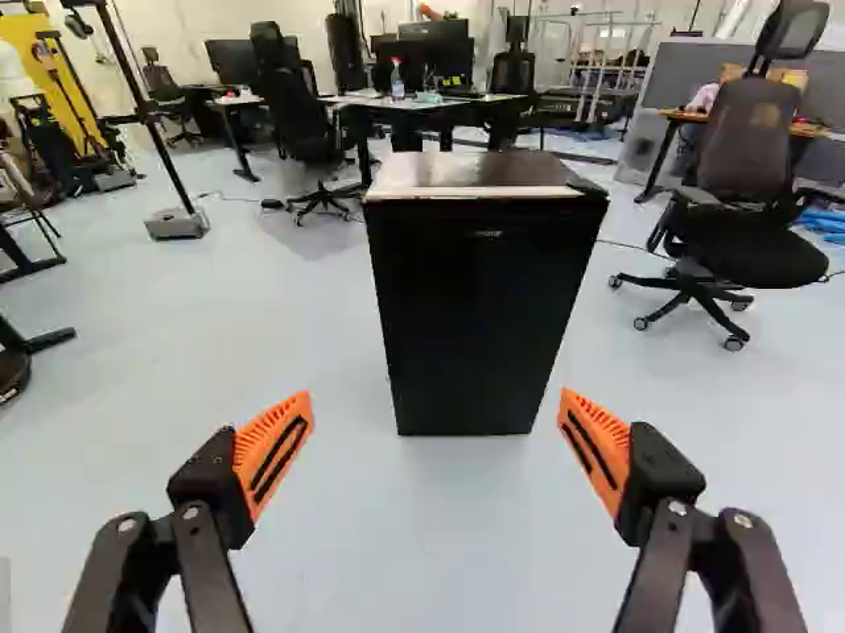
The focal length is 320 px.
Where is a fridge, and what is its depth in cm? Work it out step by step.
Pixel: (483, 325)
Opposite edges: (375, 296), (578, 289)
Size in pixels = sqrt((578 - 375)**2 + (296 - 289)**2) = 203 px
Physical size ~ 46.3 cm
Depth = focal length * physical size / size in pixels = 320 * 46.3 / 203 = 73.0 cm
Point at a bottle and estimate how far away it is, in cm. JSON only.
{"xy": [398, 78], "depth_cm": 211.3}
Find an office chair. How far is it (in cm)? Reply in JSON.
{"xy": [741, 239], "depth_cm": 127.8}
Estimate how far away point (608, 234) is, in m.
2.41
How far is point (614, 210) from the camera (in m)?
2.79
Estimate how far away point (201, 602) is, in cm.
7.9
